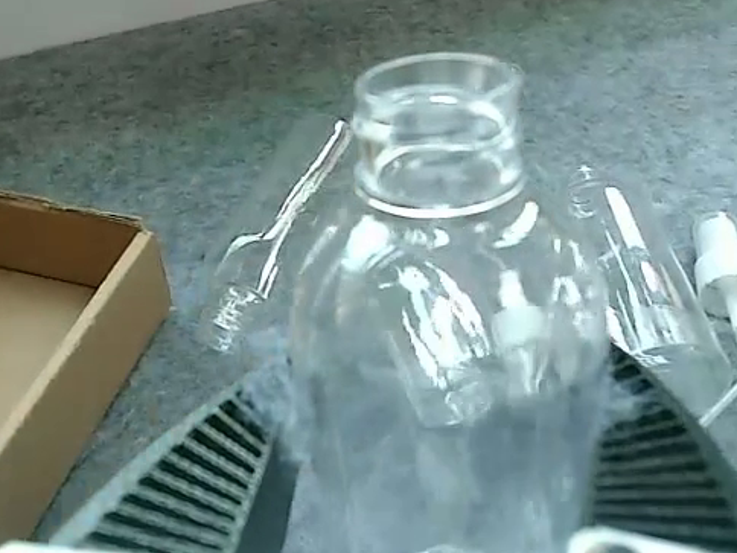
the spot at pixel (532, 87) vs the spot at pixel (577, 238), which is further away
spot at pixel (532, 87)
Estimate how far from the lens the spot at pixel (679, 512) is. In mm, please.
87
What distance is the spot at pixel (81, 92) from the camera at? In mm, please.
379
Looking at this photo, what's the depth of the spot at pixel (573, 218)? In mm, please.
305
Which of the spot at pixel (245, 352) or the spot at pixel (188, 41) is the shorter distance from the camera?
spot at pixel (245, 352)
